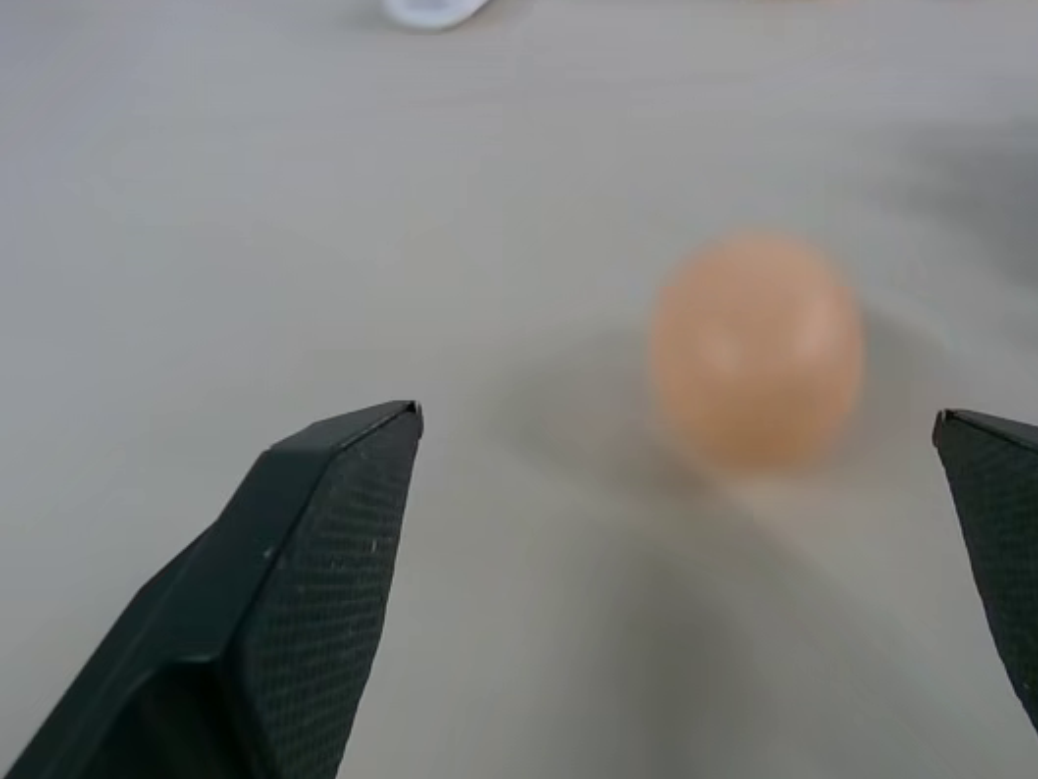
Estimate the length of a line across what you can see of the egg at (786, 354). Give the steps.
Actual size ≈ 4.2 cm
Opposite edges: (650, 354), (864, 354)
Size in pixels = 864 − 650 = 214 px
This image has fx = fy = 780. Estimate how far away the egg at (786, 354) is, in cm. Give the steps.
Depth = focal length × actual size / size in pixels = 780 × 4.2 / 214 = 15.3 cm
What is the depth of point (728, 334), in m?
0.142
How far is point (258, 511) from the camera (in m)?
0.067
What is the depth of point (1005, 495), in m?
0.086
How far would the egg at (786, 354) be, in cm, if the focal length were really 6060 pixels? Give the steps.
Depth = focal length × actual size / size in pixels = 6060 × 4.2 / 214 = 118.9 cm
